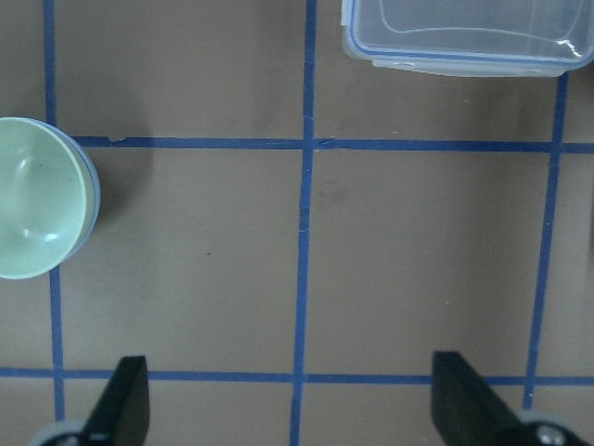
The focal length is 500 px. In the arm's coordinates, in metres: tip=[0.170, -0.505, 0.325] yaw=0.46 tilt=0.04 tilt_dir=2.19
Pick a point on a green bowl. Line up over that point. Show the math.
Green bowl: pixel (17, 193)
Spot straight below the gripper: (265, 221)
Gap right in the image ≈ -0.237 m
Gap up in the image ≈ 0.035 m
Image right, in the arm's axes = (cos(yaw), sin(yaw)) = (cos(0.46), sin(0.46)) = (0.896, 0.444)
Image up, in the arm's axes = (-sin(yaw), cos(yaw)) = (-0.444, 0.896)
Move = gap right * image right + gap up * image up = -0.237 * (0.896, 0.444) + 0.035 * (-0.444, 0.896) = (-0.228, -0.074) m
New position = tip + move = (0.170, -0.505) + (-0.228, -0.074) = (-0.058, -0.579) m
Length of the move = sqrt((-0.228)^2 + (-0.074)^2) = 0.240 m
Lined up before moving (within 0.02 m)? 0.240 >= 0.02, so no
